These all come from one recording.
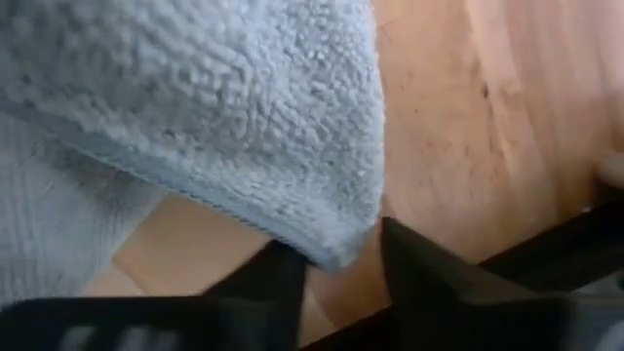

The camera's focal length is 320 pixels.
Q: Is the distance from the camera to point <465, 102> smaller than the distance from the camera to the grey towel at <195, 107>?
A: no
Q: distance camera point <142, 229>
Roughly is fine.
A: ~11 centimetres
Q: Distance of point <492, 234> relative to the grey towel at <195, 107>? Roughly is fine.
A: ~12 centimetres
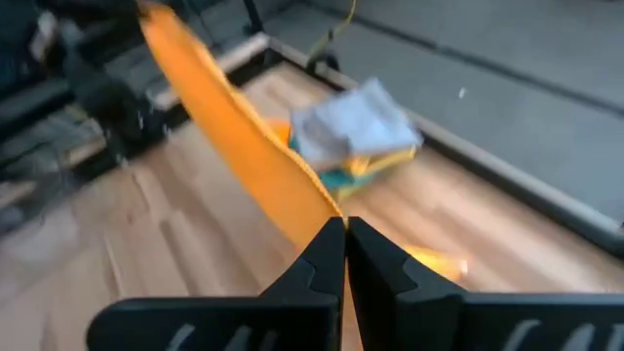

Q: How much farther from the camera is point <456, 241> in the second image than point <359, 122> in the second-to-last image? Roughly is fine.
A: 31 centimetres
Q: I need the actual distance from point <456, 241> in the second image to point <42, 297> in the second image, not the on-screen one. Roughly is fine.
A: ~62 centimetres
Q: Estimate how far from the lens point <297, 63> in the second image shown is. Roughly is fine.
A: ~73 centimetres
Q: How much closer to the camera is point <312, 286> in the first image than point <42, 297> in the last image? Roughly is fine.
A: 36 centimetres
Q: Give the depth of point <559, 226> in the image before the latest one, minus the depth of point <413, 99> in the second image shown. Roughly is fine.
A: -174 centimetres
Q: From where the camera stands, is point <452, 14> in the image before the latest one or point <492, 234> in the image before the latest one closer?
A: point <452, 14> in the image before the latest one
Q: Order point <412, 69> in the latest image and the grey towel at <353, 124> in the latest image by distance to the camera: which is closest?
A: the grey towel at <353, 124> in the latest image
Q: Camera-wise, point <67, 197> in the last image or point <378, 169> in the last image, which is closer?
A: point <378, 169> in the last image
